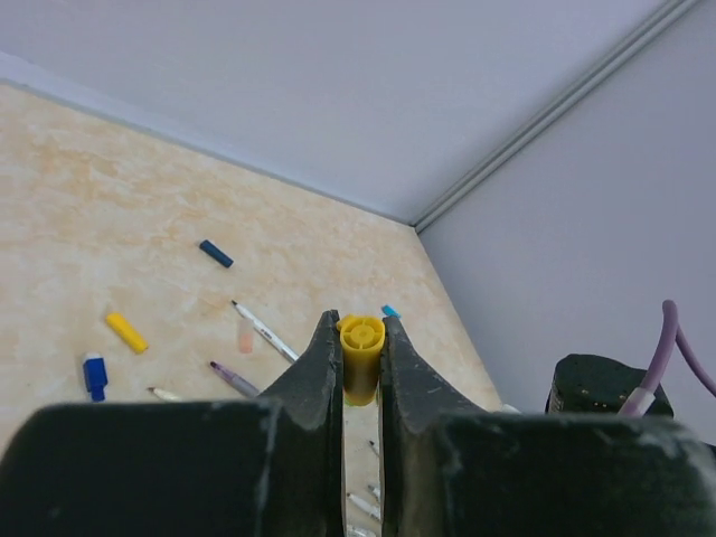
From the camera's point of view, is point (340, 86) more than 30 centimetres away? Yes or no?
yes
Compared with point (276, 67), is point (548, 370) closer to the camera? Yes or no?
no
Camera-to-point (87, 49) range in centimeters?
48.4 centimetres
How far from the camera would you say point (222, 22) is in centimeters?
51.0 centimetres
